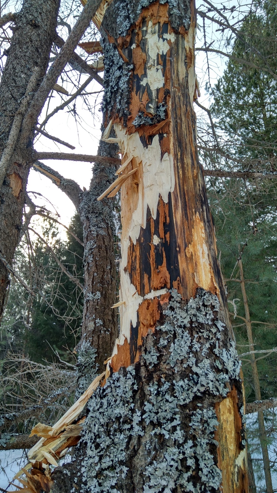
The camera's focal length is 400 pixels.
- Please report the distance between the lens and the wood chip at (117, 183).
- 99.5cm.
